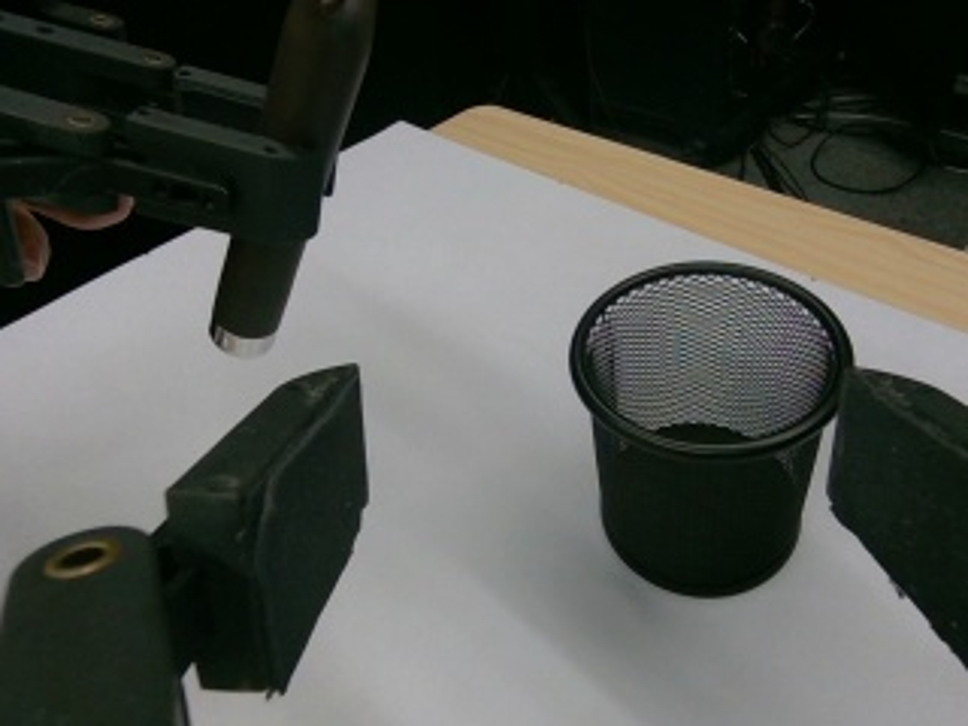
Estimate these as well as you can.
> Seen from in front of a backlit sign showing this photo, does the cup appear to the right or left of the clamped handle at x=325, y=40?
Right.
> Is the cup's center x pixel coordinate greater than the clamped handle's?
Yes.
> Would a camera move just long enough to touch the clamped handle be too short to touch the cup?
Yes.
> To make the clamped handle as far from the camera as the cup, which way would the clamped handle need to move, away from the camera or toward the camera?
Away from the camera.
